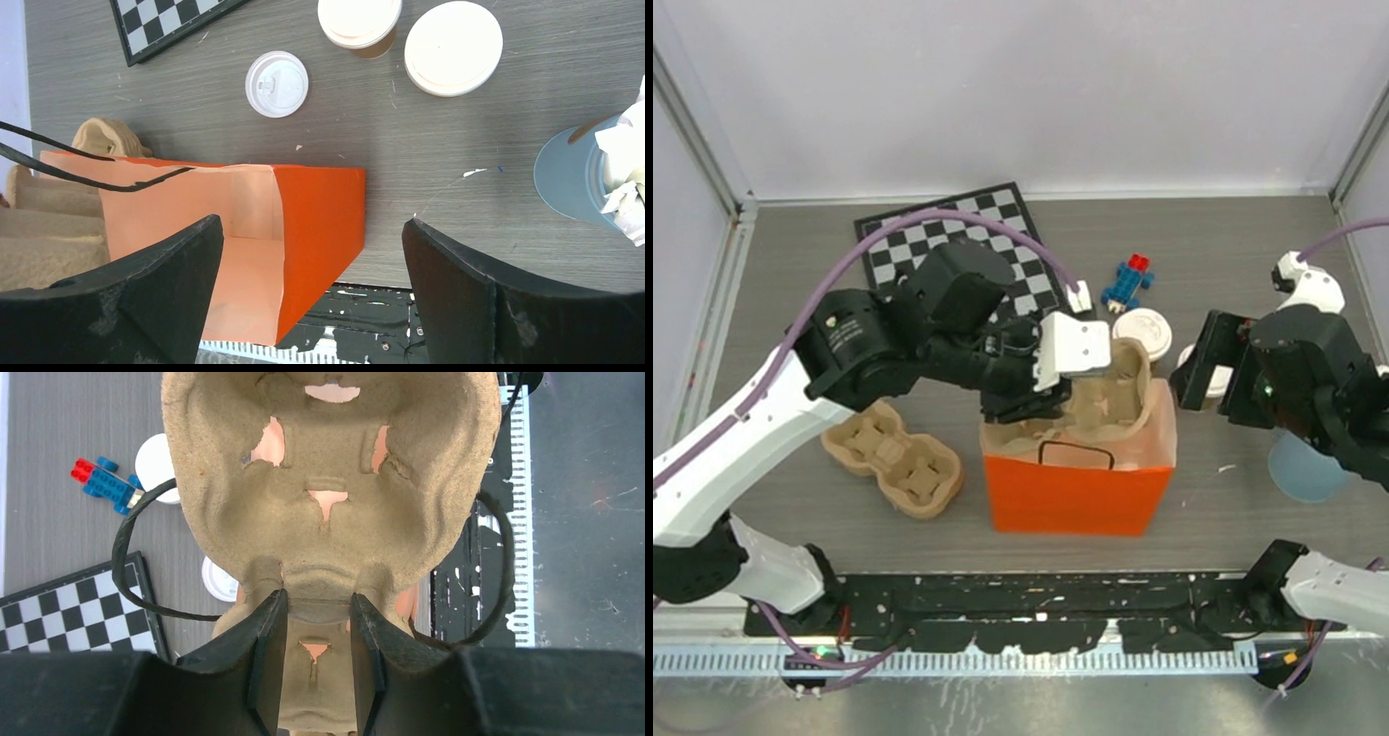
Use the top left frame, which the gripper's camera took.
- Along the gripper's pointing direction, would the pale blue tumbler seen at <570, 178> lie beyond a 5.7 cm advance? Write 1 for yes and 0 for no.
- 1
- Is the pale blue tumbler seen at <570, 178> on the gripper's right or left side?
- Right
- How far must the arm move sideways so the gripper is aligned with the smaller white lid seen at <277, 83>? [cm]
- Left: 5.5 cm
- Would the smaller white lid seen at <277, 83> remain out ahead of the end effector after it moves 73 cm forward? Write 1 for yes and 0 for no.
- 0
